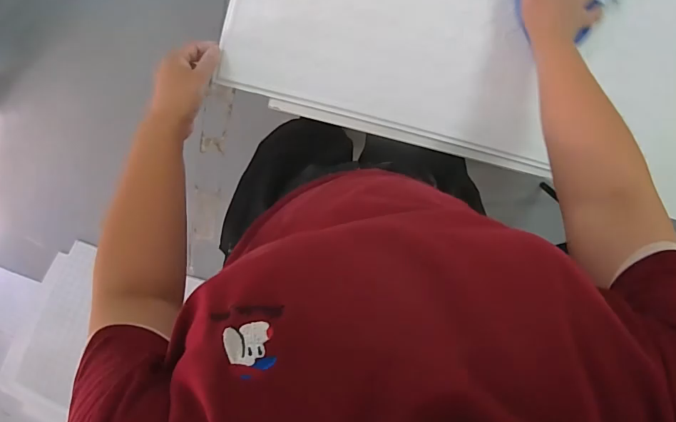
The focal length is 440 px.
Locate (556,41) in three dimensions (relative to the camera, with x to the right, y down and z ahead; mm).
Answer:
(214, -165, 371)

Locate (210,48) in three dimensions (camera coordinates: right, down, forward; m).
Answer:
(-0.144, -0.173, 0.443)

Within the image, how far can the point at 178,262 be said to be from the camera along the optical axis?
397 millimetres

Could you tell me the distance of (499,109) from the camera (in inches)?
18.65

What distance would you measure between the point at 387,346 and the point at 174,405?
0.345 ft

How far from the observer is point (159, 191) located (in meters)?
0.376

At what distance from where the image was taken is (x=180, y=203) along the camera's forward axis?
0.411 metres

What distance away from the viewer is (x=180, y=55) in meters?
0.424

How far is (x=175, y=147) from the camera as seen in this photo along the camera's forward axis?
40.1 cm

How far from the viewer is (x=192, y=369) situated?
0.634 ft

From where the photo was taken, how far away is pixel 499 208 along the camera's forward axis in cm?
94.3

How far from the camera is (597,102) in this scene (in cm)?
34.3

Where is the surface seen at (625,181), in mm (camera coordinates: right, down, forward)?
(231, -18, 301)

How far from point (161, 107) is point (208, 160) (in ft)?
2.966
